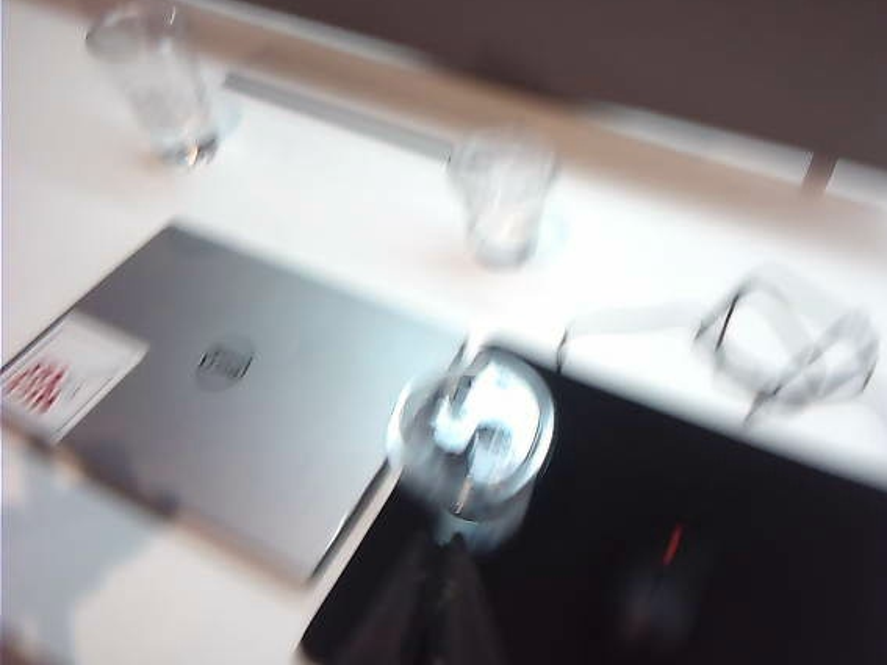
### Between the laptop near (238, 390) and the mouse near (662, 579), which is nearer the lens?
That's the mouse.

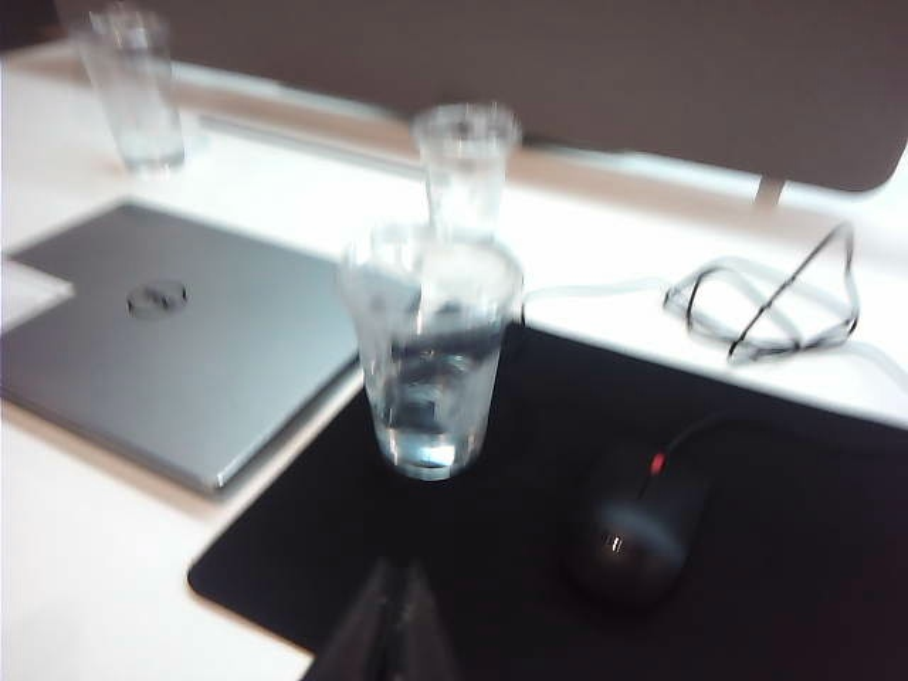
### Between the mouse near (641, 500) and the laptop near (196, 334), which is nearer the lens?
That's the mouse.

